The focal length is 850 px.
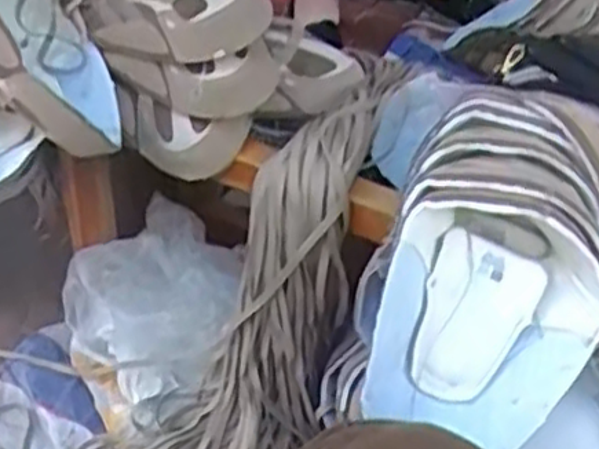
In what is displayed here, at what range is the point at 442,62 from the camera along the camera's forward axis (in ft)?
5.619

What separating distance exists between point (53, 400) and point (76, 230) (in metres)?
0.229

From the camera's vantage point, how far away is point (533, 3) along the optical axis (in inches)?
60.58

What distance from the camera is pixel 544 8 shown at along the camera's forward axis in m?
1.455

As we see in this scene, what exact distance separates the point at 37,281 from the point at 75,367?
156 mm

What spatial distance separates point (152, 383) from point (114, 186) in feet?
0.824

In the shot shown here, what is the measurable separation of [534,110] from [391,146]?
151mm

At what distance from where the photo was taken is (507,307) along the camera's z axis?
720 mm

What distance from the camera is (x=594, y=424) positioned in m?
0.768

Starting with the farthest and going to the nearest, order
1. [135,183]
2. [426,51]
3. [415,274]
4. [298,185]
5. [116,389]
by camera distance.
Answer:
[426,51] → [135,183] → [116,389] → [298,185] → [415,274]

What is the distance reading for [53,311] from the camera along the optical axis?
41.09 inches

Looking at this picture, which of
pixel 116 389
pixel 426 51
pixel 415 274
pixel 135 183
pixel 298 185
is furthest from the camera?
pixel 426 51

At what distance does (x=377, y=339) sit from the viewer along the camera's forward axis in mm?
678

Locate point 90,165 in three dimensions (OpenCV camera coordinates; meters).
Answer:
(-0.233, -0.065, 0.936)

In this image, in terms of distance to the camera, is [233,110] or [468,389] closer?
[468,389]

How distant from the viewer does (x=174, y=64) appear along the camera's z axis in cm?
83.2

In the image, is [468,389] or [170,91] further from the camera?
[170,91]

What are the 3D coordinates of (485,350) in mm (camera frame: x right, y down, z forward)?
(154, 105, 714)

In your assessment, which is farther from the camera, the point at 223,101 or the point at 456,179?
the point at 223,101

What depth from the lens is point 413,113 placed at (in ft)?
2.849

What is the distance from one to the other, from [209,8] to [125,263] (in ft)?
1.019

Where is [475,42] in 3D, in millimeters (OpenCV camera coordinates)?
(336, -349, 1654)

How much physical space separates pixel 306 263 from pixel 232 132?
0.151m
